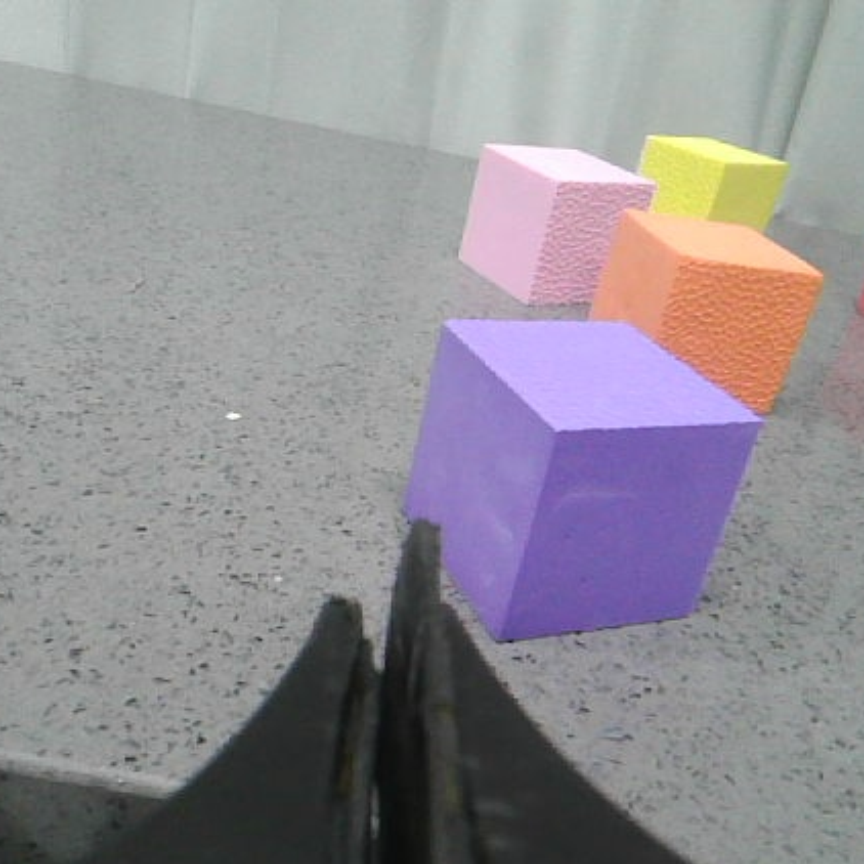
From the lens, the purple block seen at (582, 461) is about 0.224 m away.
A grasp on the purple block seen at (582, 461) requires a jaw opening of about 0.083 m.
